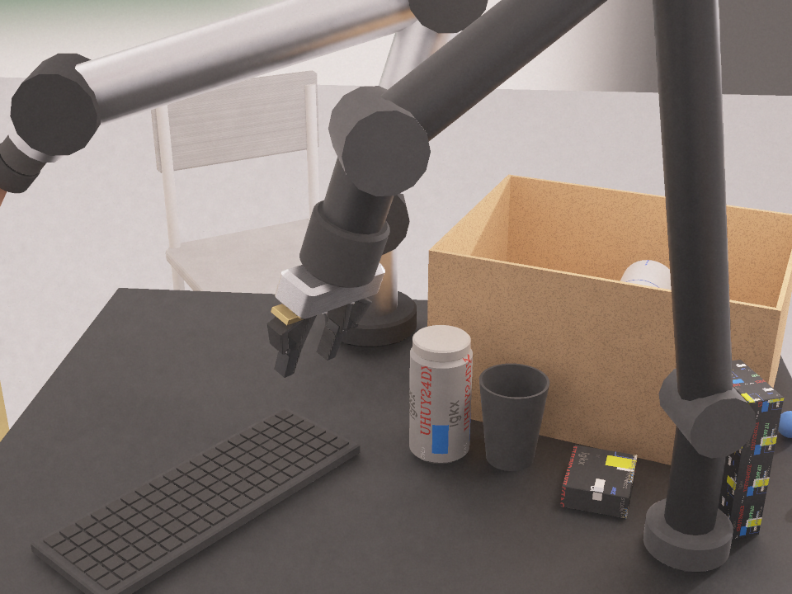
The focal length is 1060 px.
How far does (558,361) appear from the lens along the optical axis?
125.0 centimetres

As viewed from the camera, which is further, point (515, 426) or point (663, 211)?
point (663, 211)

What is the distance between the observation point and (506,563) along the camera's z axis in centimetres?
108.7

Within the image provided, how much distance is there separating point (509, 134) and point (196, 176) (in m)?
1.507

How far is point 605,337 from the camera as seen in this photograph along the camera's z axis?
47.68 inches

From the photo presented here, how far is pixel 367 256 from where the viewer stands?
2.755 ft

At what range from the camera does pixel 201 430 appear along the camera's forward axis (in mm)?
1311

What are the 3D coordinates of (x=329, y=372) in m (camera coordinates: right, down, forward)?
(-0.090, 0.102, 1.440)

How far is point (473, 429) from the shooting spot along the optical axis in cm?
131.3

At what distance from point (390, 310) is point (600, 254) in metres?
0.307

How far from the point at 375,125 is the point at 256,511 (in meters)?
0.536

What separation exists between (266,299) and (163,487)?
515 millimetres

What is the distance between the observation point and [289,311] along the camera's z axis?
858mm

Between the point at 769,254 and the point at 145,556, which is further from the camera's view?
the point at 769,254

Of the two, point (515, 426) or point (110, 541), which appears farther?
point (515, 426)

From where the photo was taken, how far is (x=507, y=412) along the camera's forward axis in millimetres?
1188

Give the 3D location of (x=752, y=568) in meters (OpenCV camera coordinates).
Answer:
(0.363, 0.276, 1.079)
